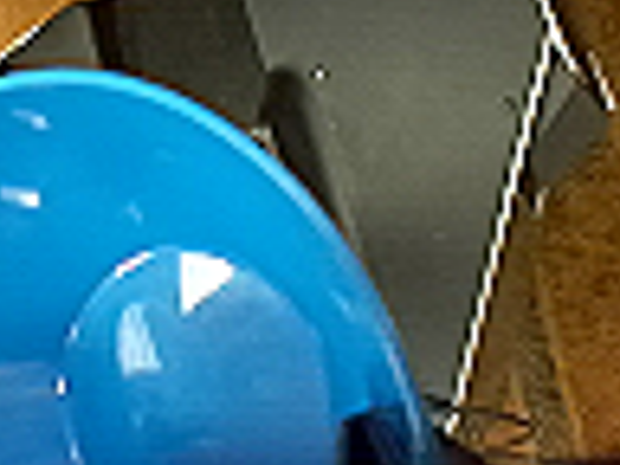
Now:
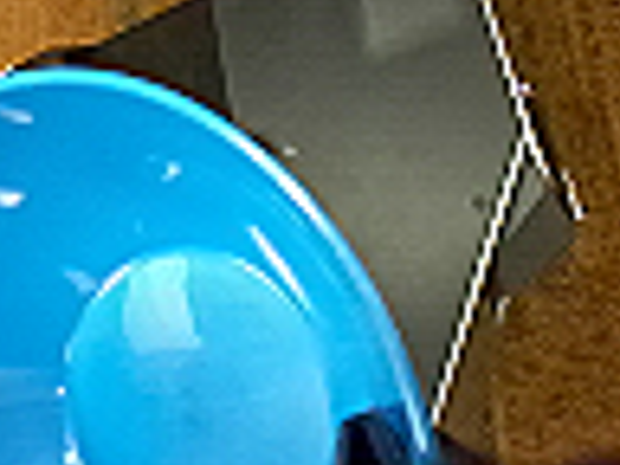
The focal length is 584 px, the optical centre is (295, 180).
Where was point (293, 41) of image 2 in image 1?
out of view
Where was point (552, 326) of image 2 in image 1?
[591, 212]
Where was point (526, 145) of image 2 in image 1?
[552, 46]
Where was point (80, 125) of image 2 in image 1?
moved
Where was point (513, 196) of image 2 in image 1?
[540, 101]
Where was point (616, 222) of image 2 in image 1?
out of view
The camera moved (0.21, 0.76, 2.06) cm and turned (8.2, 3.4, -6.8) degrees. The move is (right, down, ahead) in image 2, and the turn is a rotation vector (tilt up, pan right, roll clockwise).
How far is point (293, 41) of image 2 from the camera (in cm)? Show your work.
Match in image 1: out of view, so can't triangulate
Depth by eye ≈ 49.5 cm
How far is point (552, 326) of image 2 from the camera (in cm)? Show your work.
Match in image 1: (591, 212)
Lens distortion: small
Corrected for the turn = (591, 212) rotated by (-8.2, -3.4, 6.8) degrees = (544, 328)
Parallax in x = 544 − 552 = -8 px, too small to triangulate
Depth by eye ≈ 65.4 cm
